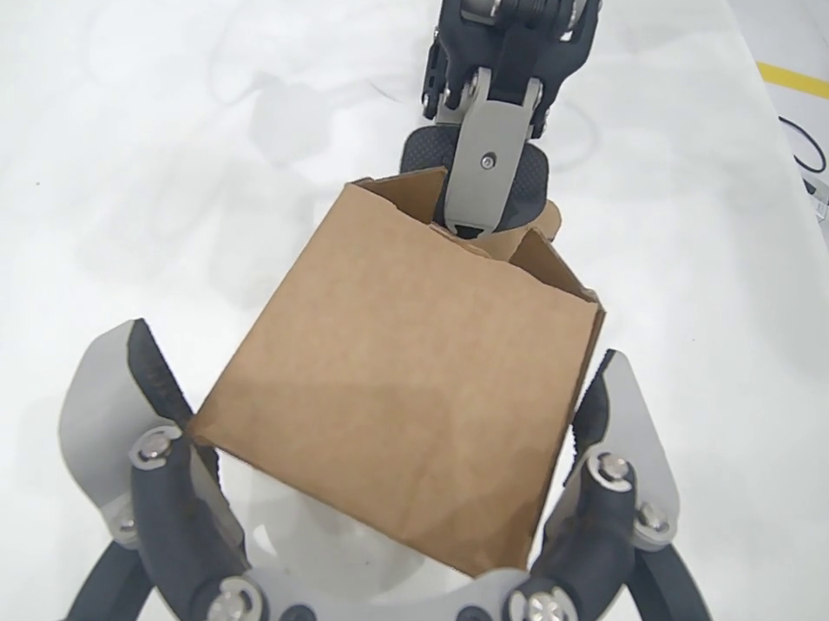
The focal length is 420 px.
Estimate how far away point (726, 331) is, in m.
0.218
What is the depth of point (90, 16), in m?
0.238
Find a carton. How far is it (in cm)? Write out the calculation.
Location: (417, 337)
Opposite edges: (281, 285), (563, 430)
Size in pixels = √((563 - 281)² + (430 - 285)²) = 317 px
Real size ≈ 8.2 cm
Distance = focal length · real size / size in pixels = 420 · 8.2 / 317 = 10.9 cm
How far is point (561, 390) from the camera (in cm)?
10.8
